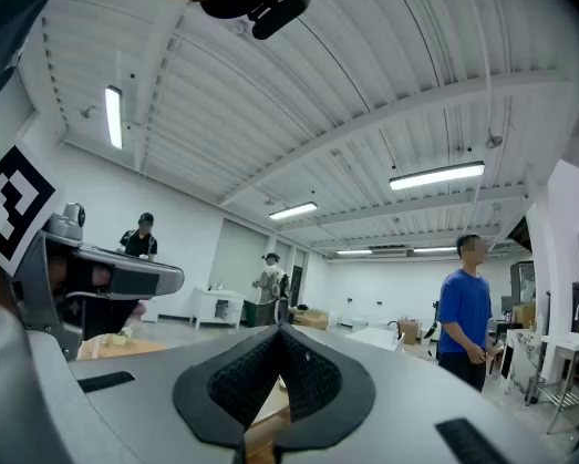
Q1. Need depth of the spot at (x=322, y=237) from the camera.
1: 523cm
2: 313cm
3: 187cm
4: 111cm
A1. 1: 523cm

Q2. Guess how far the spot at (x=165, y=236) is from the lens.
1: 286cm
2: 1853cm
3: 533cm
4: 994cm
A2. 1: 286cm

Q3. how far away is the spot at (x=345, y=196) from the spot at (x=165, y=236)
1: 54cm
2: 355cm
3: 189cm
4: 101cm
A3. 2: 355cm

